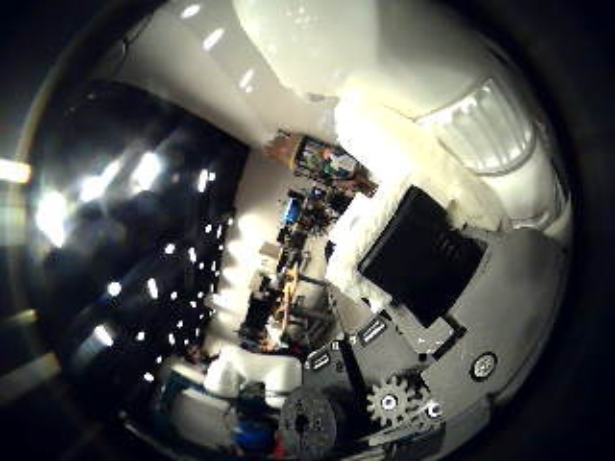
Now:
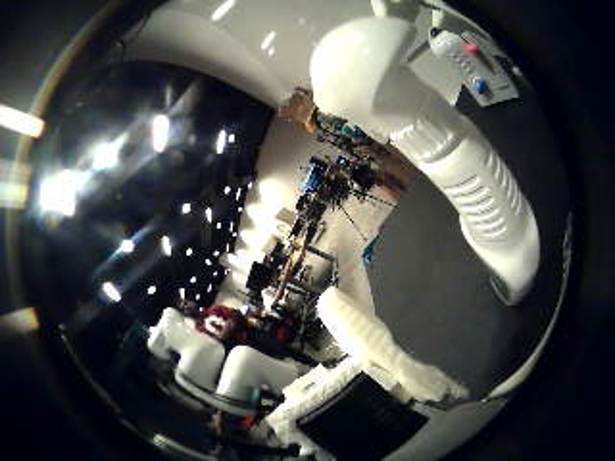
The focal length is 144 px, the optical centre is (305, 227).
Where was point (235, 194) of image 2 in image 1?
[216, 232]
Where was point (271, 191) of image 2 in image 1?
[252, 226]
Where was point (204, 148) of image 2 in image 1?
[187, 186]
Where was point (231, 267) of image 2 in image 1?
[216, 308]
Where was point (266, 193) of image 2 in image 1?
[246, 228]
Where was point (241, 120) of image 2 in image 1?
[221, 159]
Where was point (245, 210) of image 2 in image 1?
[226, 248]
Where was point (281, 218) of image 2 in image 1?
[264, 252]
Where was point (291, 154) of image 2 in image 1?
[267, 190]
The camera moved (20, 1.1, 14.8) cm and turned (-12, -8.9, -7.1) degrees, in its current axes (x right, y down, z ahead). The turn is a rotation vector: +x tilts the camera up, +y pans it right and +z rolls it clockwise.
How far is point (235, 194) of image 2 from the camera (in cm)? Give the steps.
In image 1: (216, 232)
Lens distortion: too large to triangulate
Depth by eye ~ 538.8 cm
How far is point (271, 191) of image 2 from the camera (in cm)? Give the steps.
In image 1: (252, 226)
Lens distortion: small
Without the rotation = (252, 226) rotated by (12, 8.9, 7.1) degrees = (278, 191)
Disparity in x = 278 - 271 = 7 px, too small to triangulate
Depth by eye ~ 580.8 cm
